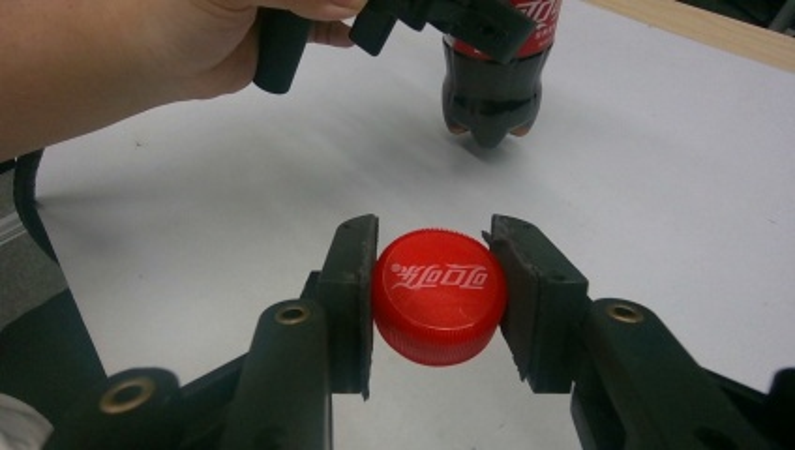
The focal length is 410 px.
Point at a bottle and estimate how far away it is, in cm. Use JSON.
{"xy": [492, 89], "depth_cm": 23.2}
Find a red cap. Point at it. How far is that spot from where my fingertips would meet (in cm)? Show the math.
Where the fingertips would meet: at (429, 248), depth ~ 11.2 cm
Red cap: at (437, 297), depth ~ 8.3 cm
Forward = object depth - fingertip depth = 8.3 - 11.2 = -2.9 cm
Right of the fingertips ~ 0.0 cm
Down from the fingertips ~ 0.8 cm
Straight-line distance = sqrt(forward**2 + right**2 + down**2) = sqrt((-2.9)**2 + 0.0**2 + 0.8**2) = 3.0 cm
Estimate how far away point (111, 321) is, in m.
0.239
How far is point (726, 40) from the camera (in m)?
0.377
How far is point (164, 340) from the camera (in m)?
0.230
